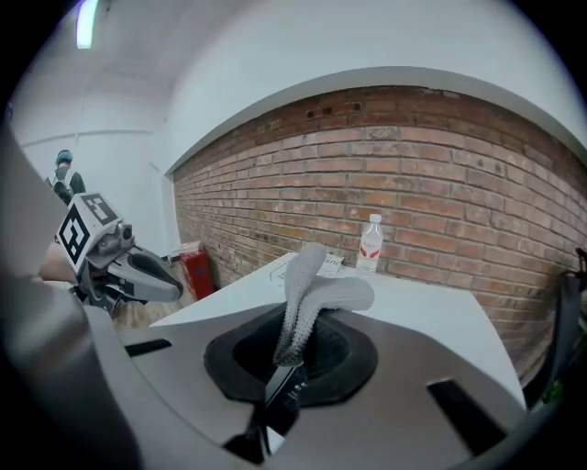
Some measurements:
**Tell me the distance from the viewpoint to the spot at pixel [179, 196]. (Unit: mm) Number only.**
1593

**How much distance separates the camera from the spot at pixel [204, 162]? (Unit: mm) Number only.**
1022

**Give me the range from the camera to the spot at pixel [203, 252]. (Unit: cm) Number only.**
110.8

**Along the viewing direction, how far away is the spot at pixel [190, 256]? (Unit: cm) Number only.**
104.6

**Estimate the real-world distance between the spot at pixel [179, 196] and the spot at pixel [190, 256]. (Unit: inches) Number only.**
45.7

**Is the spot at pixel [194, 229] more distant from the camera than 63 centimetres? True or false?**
true

